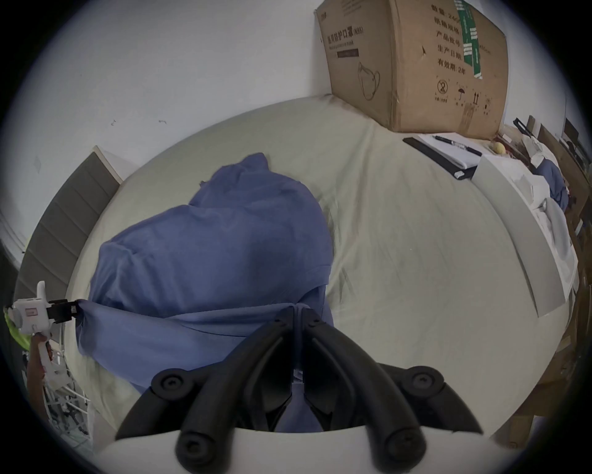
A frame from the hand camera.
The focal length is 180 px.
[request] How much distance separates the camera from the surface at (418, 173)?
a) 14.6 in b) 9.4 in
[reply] b
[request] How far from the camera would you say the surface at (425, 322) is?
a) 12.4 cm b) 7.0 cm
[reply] a
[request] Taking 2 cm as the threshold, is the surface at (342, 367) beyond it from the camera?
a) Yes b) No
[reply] a
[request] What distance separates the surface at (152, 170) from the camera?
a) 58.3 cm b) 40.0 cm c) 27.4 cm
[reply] a
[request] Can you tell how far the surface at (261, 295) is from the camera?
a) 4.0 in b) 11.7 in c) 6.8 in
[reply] c
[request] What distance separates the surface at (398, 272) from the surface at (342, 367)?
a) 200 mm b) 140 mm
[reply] b
